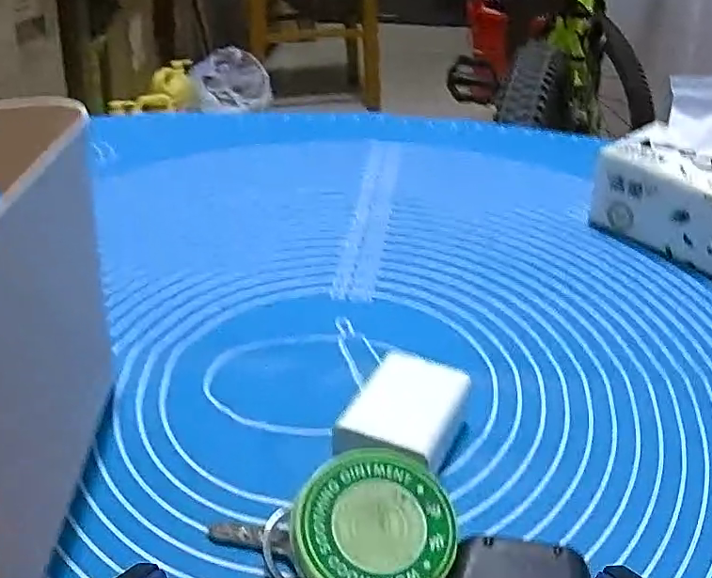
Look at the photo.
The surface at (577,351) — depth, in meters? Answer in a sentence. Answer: The surface at (577,351) lies at roughly 0.308 meters from the camera.
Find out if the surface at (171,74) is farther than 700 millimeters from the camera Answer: Yes.
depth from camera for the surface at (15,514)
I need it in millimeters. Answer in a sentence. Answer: In camera coordinates, the surface at (15,514) has a depth of 175 millimeters.
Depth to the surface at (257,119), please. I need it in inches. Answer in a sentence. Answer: The surface at (257,119) is at a depth of 22.8 inches.
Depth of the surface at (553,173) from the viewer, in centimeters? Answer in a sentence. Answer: The surface at (553,173) sits 48.7 centimeters from the camera.
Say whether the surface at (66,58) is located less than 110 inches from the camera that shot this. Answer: Yes.
